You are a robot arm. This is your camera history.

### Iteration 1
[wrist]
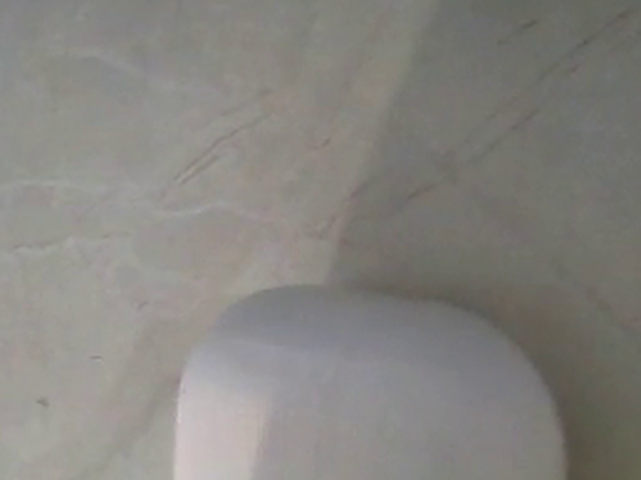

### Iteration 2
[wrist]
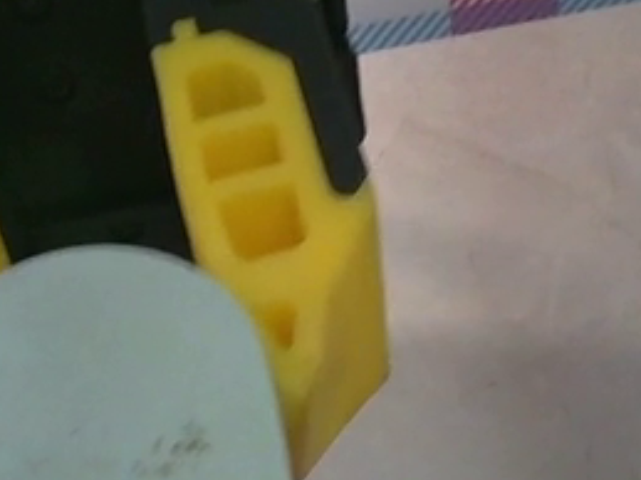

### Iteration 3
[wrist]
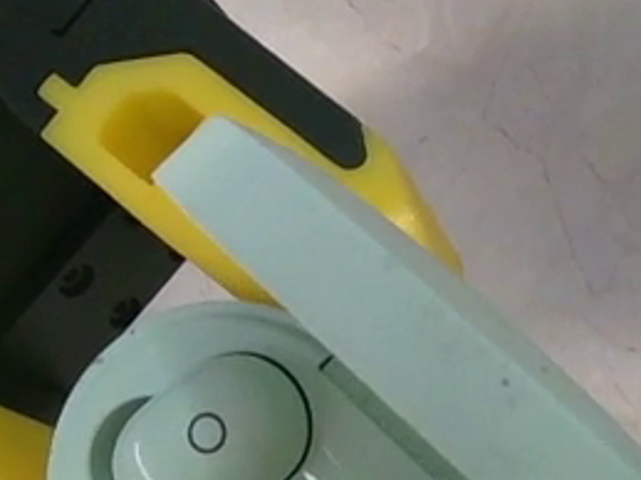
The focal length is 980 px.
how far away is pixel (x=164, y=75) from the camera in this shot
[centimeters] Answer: 11.6 cm
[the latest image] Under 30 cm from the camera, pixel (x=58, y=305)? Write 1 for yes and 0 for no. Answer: 1
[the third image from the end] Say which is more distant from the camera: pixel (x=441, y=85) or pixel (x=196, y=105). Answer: Pixel (x=196, y=105)
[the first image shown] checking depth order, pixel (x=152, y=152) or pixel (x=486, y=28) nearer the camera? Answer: Pixel (x=486, y=28)
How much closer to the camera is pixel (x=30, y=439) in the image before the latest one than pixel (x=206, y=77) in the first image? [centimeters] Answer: 2.7 cm
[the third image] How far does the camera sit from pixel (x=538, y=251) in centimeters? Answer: 38.0 cm
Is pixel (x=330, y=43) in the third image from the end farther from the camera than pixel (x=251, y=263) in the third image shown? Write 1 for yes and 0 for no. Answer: 1
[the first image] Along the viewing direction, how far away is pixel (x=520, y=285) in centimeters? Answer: 9.9 cm
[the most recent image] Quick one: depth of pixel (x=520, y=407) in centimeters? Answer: 6.8 cm
